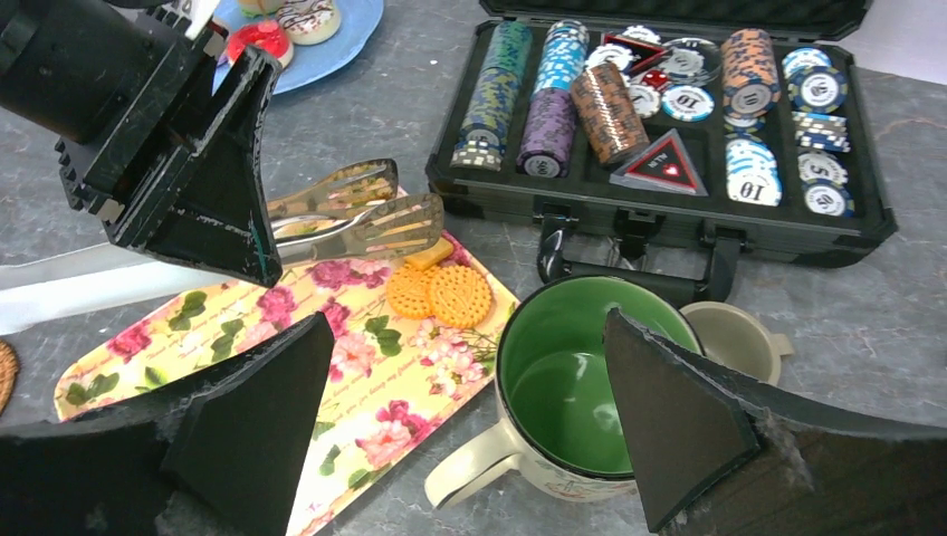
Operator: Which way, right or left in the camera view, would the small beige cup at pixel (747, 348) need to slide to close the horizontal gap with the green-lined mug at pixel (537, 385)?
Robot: left
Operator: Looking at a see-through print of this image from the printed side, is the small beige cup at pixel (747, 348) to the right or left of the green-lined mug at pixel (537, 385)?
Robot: right
